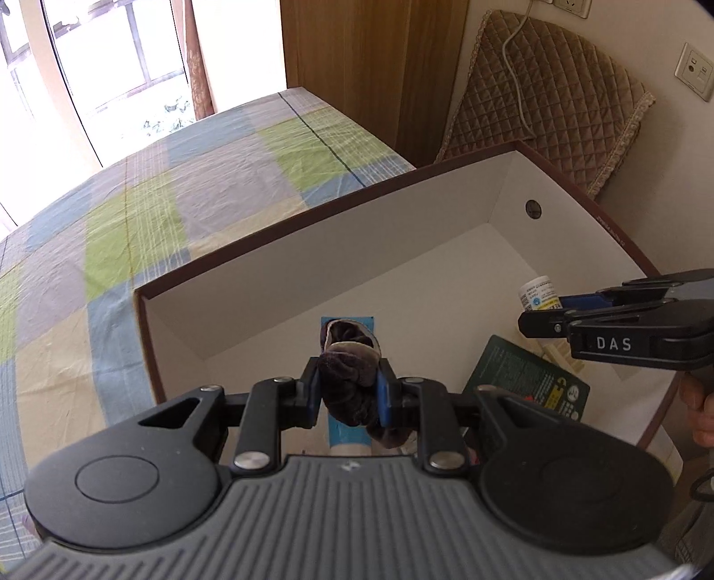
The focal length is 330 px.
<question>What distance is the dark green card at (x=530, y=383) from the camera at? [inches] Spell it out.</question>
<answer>nine inches</answer>
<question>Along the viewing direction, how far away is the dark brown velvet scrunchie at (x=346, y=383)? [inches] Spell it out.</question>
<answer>five inches</answer>
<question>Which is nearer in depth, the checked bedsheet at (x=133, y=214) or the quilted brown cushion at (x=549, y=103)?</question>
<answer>the checked bedsheet</answer>
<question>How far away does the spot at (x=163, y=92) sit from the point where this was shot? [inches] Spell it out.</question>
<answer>eighty-four inches</answer>
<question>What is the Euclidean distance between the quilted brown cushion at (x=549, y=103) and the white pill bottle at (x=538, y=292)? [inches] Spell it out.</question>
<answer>twenty-three inches</answer>
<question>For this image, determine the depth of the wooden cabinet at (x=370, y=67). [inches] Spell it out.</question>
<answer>twenty-four inches</answer>
